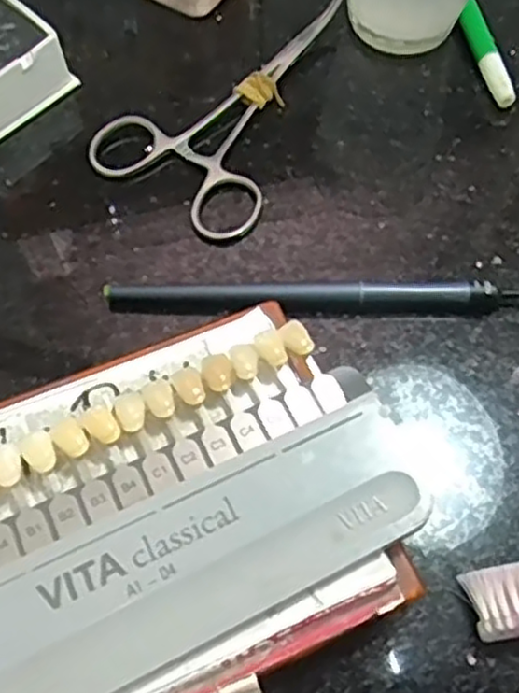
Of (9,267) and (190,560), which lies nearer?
(190,560)

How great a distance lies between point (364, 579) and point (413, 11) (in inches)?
8.46

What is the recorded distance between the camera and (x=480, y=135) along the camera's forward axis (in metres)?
0.28

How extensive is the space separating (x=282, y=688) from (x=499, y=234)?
166 millimetres

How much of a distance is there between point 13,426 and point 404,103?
0.633 feet

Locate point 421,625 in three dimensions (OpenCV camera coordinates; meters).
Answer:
(0.044, 0.076, 0.195)

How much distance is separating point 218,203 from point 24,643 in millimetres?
156

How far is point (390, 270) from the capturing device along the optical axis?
0.25m

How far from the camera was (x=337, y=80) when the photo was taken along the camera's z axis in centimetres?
28.9

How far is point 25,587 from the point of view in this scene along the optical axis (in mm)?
173

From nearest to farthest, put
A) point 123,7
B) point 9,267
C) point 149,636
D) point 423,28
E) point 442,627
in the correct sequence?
1. point 149,636
2. point 442,627
3. point 9,267
4. point 423,28
5. point 123,7

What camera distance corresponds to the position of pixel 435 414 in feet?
0.73

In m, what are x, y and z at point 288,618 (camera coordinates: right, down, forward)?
(0.007, 0.067, 0.176)

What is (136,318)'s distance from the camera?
0.24m

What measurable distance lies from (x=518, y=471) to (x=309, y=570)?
7.7 cm

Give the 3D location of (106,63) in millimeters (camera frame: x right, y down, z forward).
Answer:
(-62, -116, 294)

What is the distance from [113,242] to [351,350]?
0.09 m

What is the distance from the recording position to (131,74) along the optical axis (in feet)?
0.96

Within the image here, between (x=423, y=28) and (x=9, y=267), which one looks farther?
(x=423, y=28)

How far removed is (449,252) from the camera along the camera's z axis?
250mm

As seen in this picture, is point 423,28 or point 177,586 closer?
point 177,586

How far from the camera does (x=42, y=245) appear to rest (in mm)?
252

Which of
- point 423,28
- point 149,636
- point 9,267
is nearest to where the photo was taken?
point 149,636
